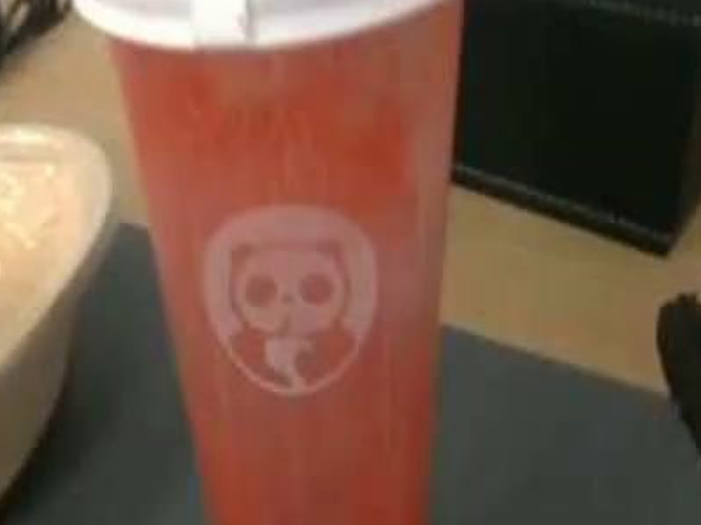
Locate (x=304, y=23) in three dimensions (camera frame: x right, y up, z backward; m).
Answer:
(-0.009, 0.031, -0.152)

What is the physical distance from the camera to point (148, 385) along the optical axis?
0.37 meters

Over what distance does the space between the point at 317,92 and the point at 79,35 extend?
57.6 cm

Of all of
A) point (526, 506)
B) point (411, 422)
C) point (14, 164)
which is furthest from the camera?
point (14, 164)

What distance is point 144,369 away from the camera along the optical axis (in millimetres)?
375

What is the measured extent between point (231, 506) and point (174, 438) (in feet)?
0.43

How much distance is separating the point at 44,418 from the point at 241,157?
0.634 ft

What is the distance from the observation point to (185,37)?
0.15 metres

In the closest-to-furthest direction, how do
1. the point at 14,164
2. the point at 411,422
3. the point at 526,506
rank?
the point at 411,422, the point at 526,506, the point at 14,164

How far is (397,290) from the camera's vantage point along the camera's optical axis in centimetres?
19.1

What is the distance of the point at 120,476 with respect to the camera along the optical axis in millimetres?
328

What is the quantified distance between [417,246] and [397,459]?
0.05 meters

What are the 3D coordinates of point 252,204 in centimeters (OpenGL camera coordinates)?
(-2.0, 0.9, -17.1)

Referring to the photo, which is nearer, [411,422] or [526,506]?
[411,422]

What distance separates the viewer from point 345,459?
0.669 ft

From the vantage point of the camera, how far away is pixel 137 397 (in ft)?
1.19

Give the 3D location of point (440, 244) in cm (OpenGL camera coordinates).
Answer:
(2.0, 0.3, -20.2)

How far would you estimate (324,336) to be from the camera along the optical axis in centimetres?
18.6

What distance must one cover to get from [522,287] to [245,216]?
0.26 metres

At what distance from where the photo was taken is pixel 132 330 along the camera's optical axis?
15.56 inches

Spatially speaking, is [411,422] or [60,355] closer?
[411,422]

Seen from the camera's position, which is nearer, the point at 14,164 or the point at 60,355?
the point at 60,355

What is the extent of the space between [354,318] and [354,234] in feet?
0.05
